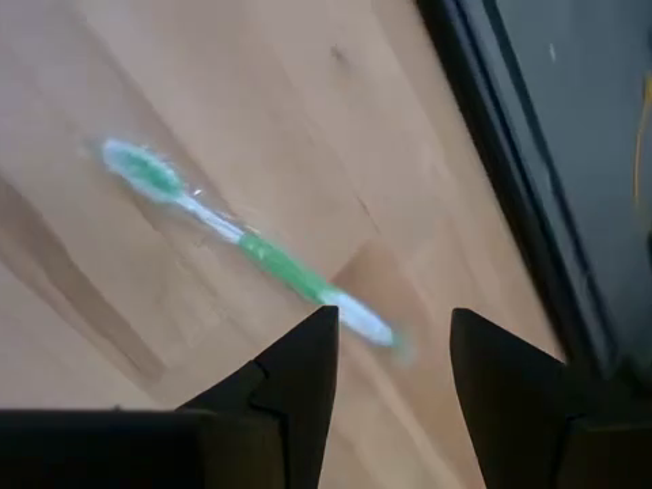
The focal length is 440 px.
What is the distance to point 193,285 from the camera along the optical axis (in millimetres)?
198

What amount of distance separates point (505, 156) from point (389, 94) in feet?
0.313

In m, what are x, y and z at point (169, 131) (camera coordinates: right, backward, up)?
(-0.065, -0.187, 0.047)

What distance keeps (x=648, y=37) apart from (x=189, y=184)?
291.2 cm

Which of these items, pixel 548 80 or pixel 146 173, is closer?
pixel 146 173

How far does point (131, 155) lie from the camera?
18.0 centimetres

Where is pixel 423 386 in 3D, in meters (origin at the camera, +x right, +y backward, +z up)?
(0.064, -0.285, -0.094)

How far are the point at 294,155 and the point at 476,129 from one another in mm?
136

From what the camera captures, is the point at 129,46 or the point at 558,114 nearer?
the point at 129,46

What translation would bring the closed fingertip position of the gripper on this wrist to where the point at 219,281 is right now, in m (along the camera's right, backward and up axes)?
(-0.065, -0.095, 0.003)

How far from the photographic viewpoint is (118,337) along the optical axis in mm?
183

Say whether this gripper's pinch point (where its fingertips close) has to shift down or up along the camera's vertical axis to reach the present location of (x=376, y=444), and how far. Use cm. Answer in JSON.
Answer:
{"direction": "down", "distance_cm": 10.3}

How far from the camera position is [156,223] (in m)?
0.187

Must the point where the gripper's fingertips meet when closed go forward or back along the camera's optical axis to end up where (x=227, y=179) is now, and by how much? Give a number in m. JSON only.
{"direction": "forward", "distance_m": 0.094}

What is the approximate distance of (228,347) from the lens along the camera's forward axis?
209 mm

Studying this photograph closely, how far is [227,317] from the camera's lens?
208 millimetres

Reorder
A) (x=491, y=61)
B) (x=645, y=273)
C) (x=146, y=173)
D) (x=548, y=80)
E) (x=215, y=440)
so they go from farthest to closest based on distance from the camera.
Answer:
(x=645, y=273), (x=548, y=80), (x=491, y=61), (x=146, y=173), (x=215, y=440)

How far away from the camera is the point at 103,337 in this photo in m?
0.180

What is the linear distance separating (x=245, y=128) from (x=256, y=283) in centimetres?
7.3

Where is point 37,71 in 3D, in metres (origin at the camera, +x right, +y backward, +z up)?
(-0.102, -0.161, 0.061)

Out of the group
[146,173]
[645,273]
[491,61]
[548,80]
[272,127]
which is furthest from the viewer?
[645,273]

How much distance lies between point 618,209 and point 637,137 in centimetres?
41.5

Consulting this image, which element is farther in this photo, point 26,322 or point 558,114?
point 558,114

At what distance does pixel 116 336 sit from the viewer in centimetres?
18.3

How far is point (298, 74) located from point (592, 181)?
2255mm

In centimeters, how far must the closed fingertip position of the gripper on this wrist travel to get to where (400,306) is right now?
16.2

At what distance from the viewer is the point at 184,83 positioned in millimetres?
188
